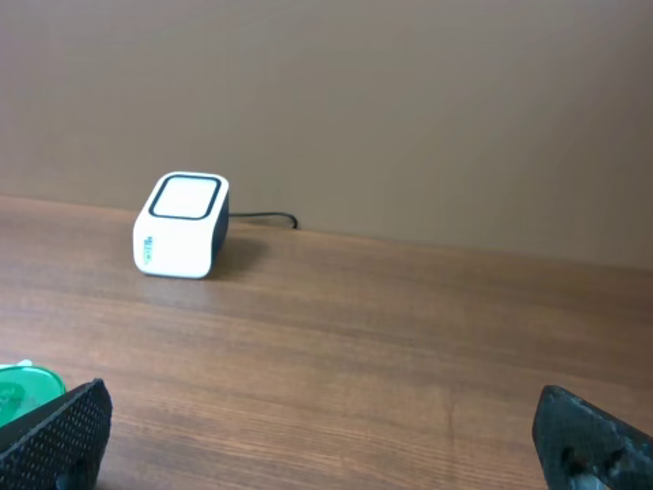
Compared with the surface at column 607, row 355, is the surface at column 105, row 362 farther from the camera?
no
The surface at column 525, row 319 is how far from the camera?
approximately 47.8 cm
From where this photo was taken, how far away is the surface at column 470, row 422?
approximately 34.0 cm
